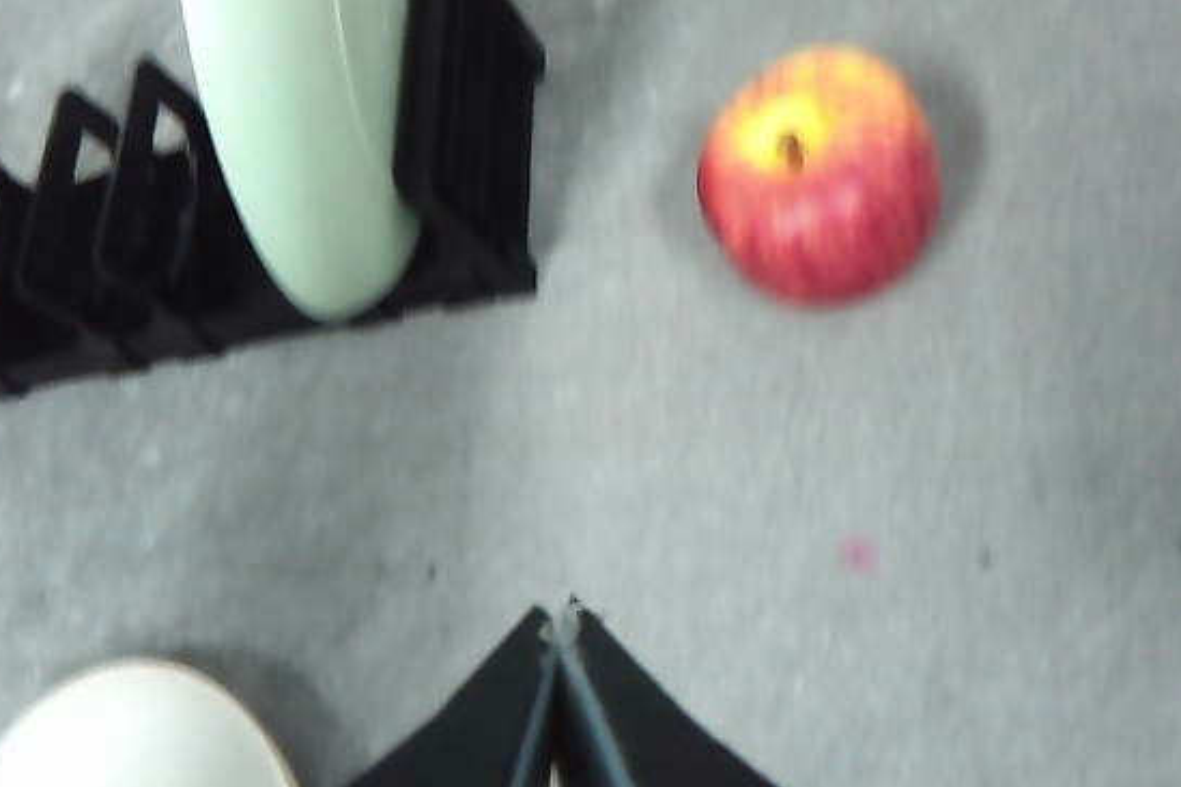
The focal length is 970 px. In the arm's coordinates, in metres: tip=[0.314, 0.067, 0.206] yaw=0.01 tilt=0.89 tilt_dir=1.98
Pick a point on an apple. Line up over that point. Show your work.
Apple: pixel (818, 175)
Going straight down, the gripper lands at: (839, 768)
Gap right in the image ≈ 0.026 m (measured in the arm's xy plane; from this camera angle, the point appears left of the landing spot)
Gap up in the image ≈ 0.159 m
Image right, in the arm's axes = (cos(yaw), sin(yaw)) = (cos(0.01), sin(0.01)) = (1.000, 0.010)
Image up, in the arm's axes = (-sin(yaw), cos(yaw)) = (-0.010, 1.000)
Move = gap right · image right + gap up · image up = 0.026 · (1.000, 0.010) + 0.159 · (-0.010, 1.000) = (0.024, 0.159) m
Goal = tip + move = (0.314, 0.067) + (0.024, 0.159) = (0.338, 0.226) m
Length of the move = √(0.024² + 0.159²) = 0.161 m
Lined up to begin with (within 0.02 m)? 0.161 ≥ 0.02, so no
